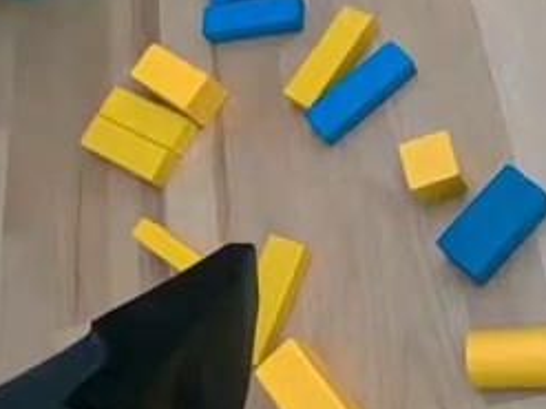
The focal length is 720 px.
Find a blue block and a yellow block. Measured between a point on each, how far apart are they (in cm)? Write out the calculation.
Blue block: at (496, 219), depth: about 38.7 cm
Yellow block: at (525, 354), depth: about 35.9 cm
Gap across the image: about 6.6 cm
Depth gap = 38.7 - 35.9 = 2.8 cm
Distance = sqrt(gap across the image^2 + depth gap^2) = sqrt(6.6^2 + 2.8^2) = 7.2 cm
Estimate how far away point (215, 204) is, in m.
0.479
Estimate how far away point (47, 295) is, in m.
0.494
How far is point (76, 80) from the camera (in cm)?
56.4
